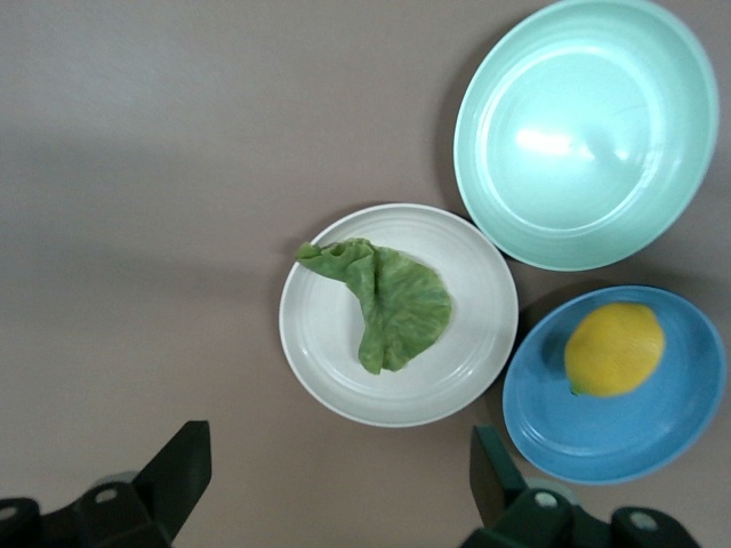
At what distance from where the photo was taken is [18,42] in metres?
0.328

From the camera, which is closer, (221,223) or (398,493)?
(221,223)

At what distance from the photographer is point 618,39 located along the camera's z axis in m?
0.325

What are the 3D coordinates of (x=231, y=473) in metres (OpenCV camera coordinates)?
(-0.137, 0.194, 0.439)

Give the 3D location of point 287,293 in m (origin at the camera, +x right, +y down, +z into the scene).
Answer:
(-0.066, 0.012, 0.360)

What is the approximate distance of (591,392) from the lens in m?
0.353

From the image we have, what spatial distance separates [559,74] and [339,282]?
0.776ft

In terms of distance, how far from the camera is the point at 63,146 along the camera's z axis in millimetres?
348

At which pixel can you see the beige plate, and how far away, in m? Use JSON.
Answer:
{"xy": [457, 376], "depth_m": 0.397}

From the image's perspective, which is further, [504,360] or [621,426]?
[621,426]

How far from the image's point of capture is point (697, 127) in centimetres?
33.9

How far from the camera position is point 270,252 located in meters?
0.378

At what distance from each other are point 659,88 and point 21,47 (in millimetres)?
485

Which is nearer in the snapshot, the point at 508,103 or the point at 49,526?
the point at 49,526

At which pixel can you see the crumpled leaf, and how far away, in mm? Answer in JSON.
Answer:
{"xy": [388, 300], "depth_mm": 370}

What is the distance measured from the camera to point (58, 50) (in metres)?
0.330

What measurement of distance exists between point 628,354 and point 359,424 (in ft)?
0.792

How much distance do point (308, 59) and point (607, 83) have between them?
9.08 inches

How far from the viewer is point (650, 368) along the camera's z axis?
1.111 ft
